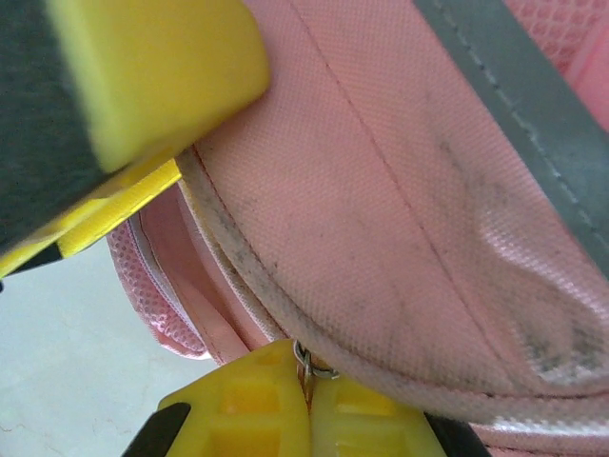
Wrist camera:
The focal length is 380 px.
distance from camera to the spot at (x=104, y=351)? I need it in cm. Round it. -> 26 cm
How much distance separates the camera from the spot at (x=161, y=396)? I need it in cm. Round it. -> 24 cm
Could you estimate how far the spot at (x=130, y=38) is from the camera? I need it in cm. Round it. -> 4 cm
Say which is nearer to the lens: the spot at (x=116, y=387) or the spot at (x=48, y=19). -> the spot at (x=48, y=19)
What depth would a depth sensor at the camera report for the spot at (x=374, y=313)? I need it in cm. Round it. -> 6 cm
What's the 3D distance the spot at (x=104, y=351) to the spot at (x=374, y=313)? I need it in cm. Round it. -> 26 cm
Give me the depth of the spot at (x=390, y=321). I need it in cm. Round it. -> 6 cm
